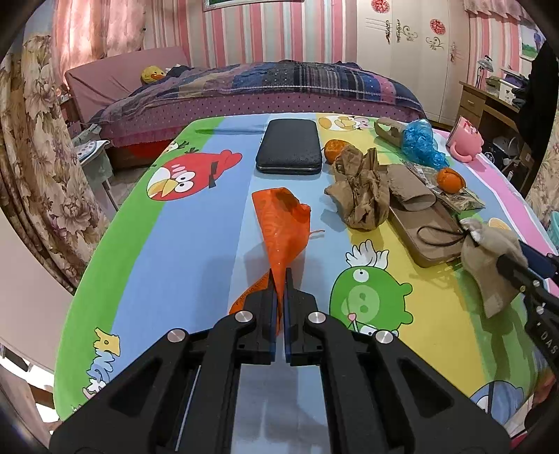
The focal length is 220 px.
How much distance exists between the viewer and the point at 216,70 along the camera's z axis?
70.00 inches

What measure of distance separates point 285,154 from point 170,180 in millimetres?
154

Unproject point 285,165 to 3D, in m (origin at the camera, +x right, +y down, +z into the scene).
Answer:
(0.007, -0.066, 0.243)

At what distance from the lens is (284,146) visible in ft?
0.884

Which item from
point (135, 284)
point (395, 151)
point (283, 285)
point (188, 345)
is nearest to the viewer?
point (188, 345)

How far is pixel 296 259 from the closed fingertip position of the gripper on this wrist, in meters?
0.036

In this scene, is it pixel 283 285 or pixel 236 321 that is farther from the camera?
pixel 283 285

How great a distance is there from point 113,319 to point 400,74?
2.787 meters

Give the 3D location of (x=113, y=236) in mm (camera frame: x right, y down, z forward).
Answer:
(-182, 15, 186)

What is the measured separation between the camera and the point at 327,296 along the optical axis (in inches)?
5.55

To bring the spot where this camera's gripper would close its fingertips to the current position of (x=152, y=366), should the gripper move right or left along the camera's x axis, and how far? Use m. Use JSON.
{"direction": "left", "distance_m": 0.041}

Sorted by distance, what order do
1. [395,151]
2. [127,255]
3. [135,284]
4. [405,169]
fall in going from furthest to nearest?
[395,151] > [405,169] > [127,255] > [135,284]

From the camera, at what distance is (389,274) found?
0.487 ft

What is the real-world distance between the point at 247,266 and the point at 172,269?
0.063 metres

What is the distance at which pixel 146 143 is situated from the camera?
3.714 ft

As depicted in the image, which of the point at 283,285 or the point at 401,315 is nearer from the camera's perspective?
the point at 283,285

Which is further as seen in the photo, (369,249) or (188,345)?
(369,249)

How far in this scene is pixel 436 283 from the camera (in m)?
0.137

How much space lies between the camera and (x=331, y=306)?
136 mm

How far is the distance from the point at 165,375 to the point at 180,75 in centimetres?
260.3

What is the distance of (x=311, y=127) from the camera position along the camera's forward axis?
0.316 metres

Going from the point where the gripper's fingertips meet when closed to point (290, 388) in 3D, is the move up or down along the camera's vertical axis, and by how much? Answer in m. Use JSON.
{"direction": "down", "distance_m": 0.062}

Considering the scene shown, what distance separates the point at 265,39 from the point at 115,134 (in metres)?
2.238

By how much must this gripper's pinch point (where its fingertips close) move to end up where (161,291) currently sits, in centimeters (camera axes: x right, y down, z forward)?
(-9.1, 1.9, 1.3)

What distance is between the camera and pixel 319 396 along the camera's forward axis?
93 mm

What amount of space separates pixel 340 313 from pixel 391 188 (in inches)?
5.09

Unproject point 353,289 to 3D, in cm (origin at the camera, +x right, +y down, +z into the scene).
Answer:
(5.3, 4.8, 14.3)
